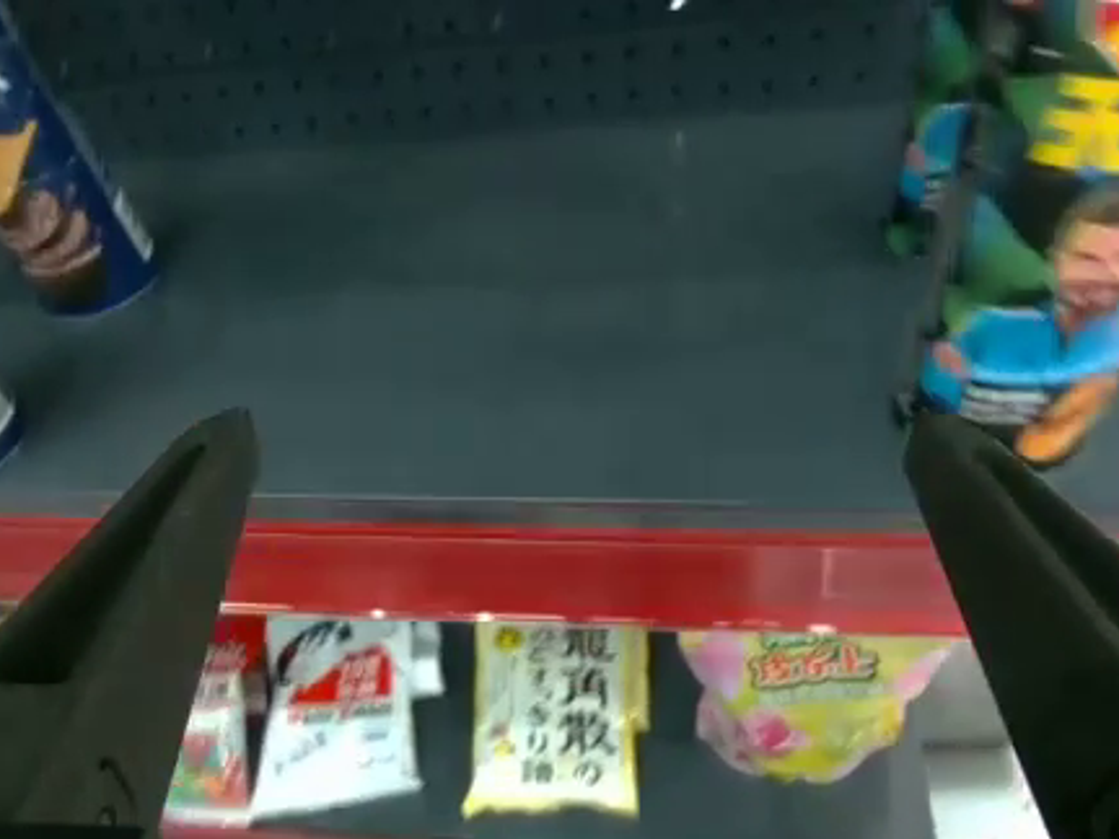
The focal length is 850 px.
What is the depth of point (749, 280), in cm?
36.9
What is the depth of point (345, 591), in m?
0.330
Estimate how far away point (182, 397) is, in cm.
37.3
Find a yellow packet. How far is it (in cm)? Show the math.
Position in the image: (553, 741)
Edges: (476, 720), (631, 723)
Apparent size = sqrt((631 - 476)^2 + (723 - 720)^2) = 155 px
Actual size ≈ 12.2 cm
Distance = focal length * actual size / apparent size = 850 * 12.2 / 155 = 66.9 cm
